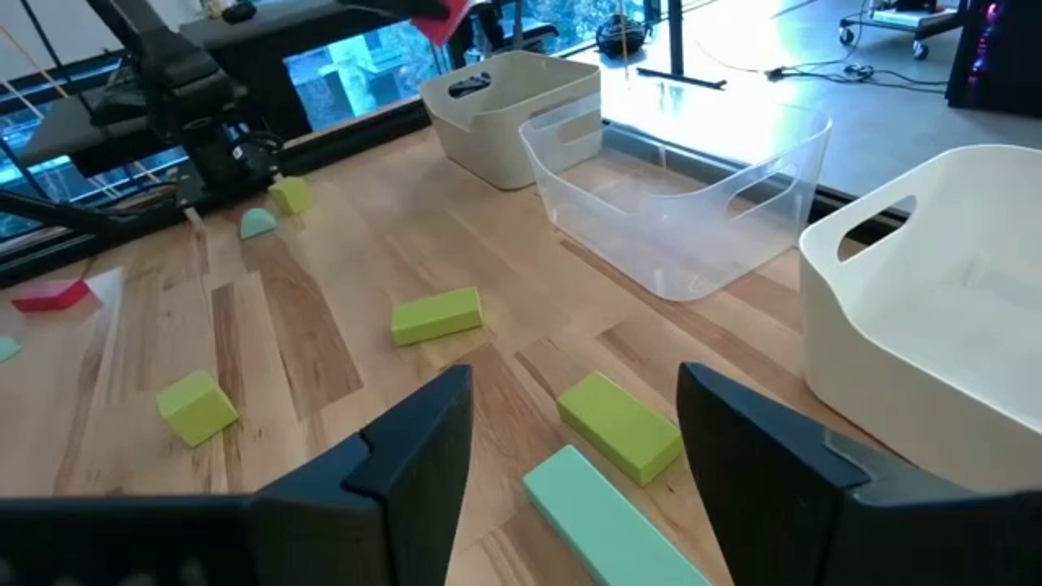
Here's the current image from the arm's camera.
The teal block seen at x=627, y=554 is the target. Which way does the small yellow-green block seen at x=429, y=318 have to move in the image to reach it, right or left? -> right
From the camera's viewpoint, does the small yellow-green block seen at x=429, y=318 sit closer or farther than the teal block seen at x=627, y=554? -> farther
